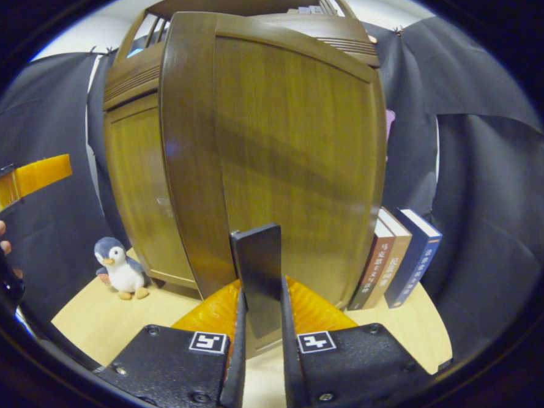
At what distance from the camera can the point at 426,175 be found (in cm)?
78.8

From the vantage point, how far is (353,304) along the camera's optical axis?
43.8cm

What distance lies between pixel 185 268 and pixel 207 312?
0.390 m

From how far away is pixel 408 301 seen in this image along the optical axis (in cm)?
41.4

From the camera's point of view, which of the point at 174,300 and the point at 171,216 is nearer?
the point at 171,216

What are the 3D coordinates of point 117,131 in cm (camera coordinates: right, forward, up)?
(-31.7, 28.7, 17.2)

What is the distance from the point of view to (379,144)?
0.239m

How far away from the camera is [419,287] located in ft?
1.469

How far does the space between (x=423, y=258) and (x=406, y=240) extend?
81 millimetres

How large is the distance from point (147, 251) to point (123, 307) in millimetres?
278

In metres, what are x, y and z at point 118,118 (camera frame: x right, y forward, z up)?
(-0.313, 0.273, 0.203)

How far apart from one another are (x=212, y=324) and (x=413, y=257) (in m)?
0.455

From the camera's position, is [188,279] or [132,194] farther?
[188,279]

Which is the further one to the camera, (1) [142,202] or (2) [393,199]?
(2) [393,199]

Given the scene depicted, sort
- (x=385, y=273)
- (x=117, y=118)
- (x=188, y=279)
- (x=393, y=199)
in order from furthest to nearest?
(x=393, y=199)
(x=188, y=279)
(x=385, y=273)
(x=117, y=118)

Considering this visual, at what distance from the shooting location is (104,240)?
0.409m

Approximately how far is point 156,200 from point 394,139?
101.0 cm

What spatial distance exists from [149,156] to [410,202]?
113.0cm

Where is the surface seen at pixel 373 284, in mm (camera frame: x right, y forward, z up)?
(251, 397, -222)

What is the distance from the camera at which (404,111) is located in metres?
0.706

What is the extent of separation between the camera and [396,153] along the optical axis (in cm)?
81.0

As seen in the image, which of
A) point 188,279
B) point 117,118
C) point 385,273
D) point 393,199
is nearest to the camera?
point 117,118

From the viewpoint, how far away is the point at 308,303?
0.102m
